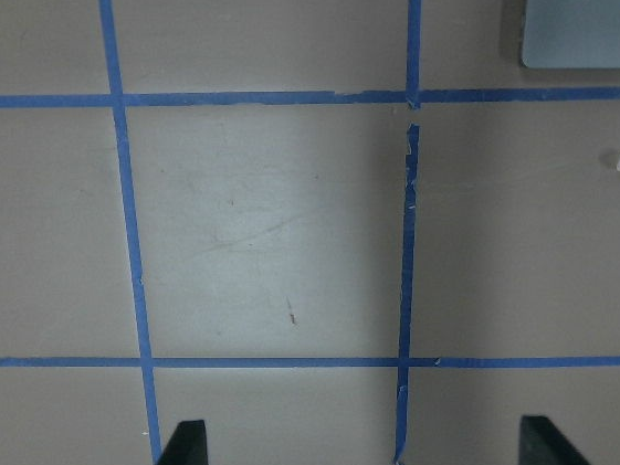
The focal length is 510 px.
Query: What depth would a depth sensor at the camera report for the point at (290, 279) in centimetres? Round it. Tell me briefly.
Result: Roughly 46 cm.
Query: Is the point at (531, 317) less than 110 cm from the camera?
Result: Yes
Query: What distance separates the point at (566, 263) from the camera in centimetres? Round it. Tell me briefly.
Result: Maybe 44 cm.
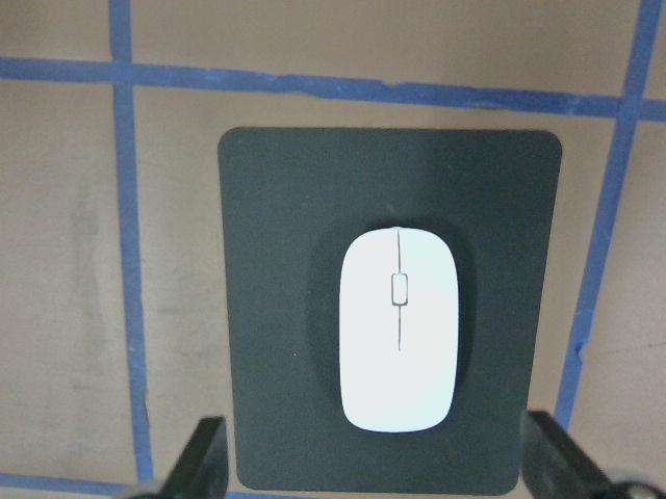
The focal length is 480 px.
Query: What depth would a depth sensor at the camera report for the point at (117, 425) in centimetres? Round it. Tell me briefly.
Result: Roughly 28 cm.
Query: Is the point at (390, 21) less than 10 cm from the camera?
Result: No
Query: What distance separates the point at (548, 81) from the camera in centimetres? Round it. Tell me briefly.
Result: Maybe 22 cm.
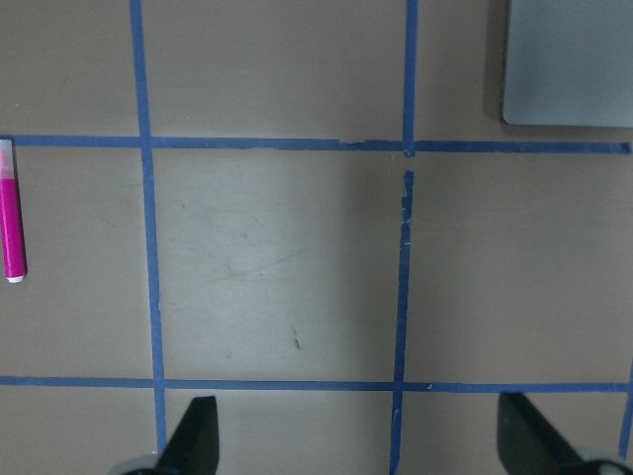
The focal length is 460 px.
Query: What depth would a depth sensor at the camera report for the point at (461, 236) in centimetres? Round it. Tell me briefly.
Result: Roughly 44 cm.
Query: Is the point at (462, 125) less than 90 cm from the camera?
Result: Yes
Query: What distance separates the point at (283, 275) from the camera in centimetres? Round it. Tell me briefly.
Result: Maybe 44 cm.
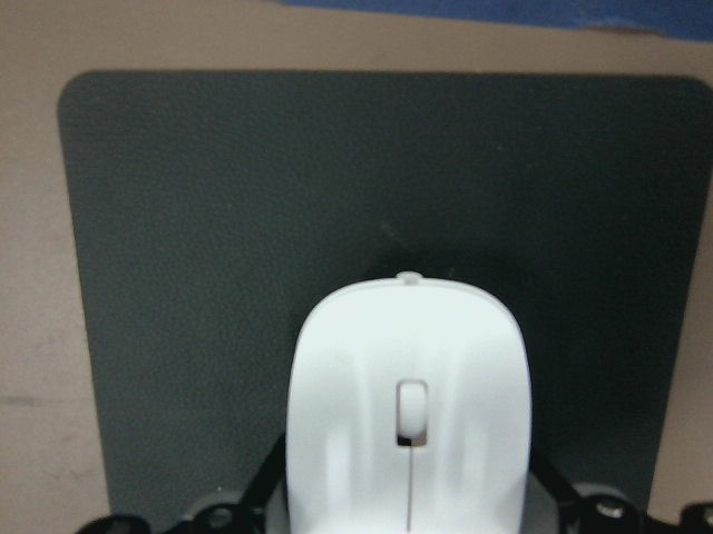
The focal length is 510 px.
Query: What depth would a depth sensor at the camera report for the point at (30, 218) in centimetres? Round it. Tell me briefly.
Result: Roughly 14 cm.
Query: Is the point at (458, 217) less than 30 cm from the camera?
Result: Yes
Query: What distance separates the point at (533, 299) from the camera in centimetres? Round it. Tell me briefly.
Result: Maybe 14 cm.
